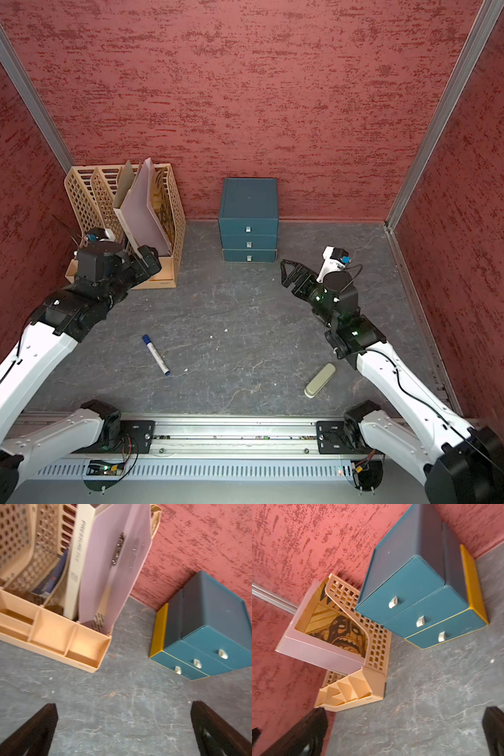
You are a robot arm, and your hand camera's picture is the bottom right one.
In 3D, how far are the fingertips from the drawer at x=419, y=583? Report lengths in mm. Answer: 223 millimetres
